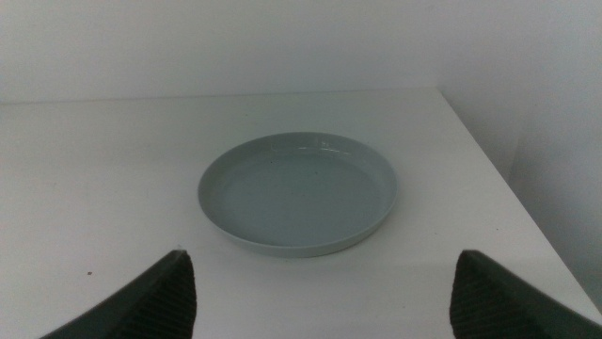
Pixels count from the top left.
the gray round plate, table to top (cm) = 2
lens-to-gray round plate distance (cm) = 40
